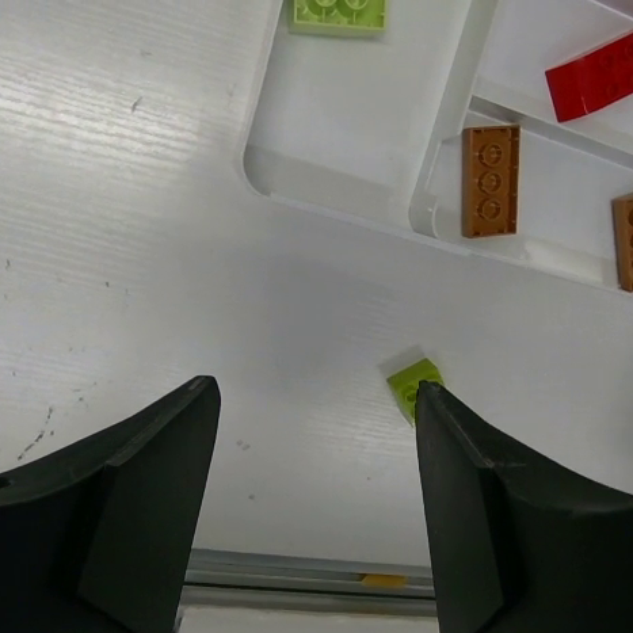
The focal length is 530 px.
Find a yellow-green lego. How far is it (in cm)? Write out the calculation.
Position in the image: (334, 23)
Endpoints: (290, 18), (385, 18)
Apparent span = 385 - 290 = 95 px
True span ≈ 4.9 cm
Distance = focal length * true span / apparent span = 530 * 4.9 / 95 = 27.3 cm
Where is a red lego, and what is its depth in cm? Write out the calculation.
Position in the image: (613, 71)
Endpoints: (591, 52), (614, 102)
Apparent span = sqrt((614 - 591)^2 + (102 - 52)^2) = 55 px
True span ≈ 3.3 cm
Distance = focal length * true span / apparent span = 530 * 3.3 / 55 = 31.8 cm
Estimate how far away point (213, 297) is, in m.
0.32
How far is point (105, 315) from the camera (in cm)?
30.7
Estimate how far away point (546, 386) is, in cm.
38.7
